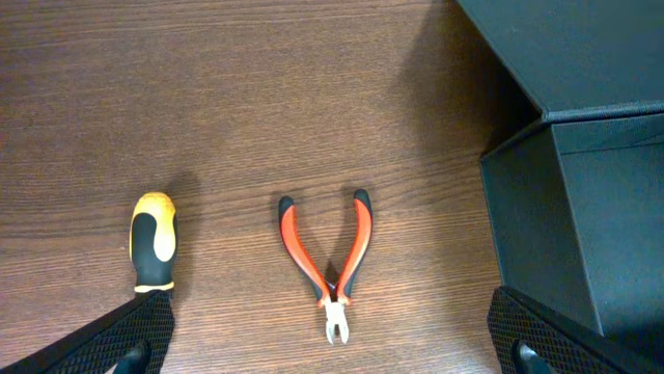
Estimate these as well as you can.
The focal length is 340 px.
Q: Quick check: if the gripper pushes 8 centimetres straight ahead, do the fingertips go beyond the red-orange-handled pliers at pixel [333, 294]? Answer yes or no.
A: No
Q: Relative to the yellow-and-black screwdriver handle at pixel [153, 233], which way is the red-orange-handled pliers at pixel [333, 294] in the photo: right or left?
A: right
Q: On the screen, to get to the yellow-and-black screwdriver handle at pixel [153, 233], which vertical direction does the red-orange-handled pliers at pixel [333, 294] need to take?
A: up
Q: Would 20 centimetres of travel straight ahead put the fingertips short of the yellow-and-black screwdriver handle at pixel [153, 233]? Answer yes or no.
A: No
